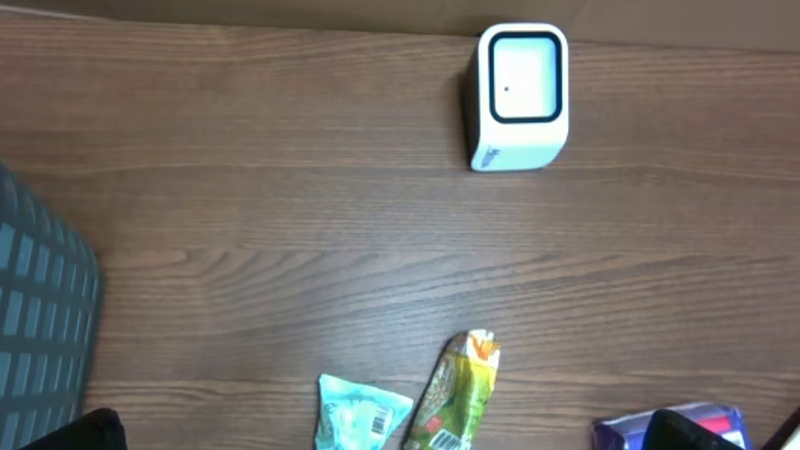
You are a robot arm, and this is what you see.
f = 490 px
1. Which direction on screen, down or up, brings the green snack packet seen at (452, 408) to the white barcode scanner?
Up
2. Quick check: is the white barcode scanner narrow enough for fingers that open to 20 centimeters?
Yes
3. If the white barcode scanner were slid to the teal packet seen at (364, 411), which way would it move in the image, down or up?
Down
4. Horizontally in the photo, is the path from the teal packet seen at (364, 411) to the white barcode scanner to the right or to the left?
Right
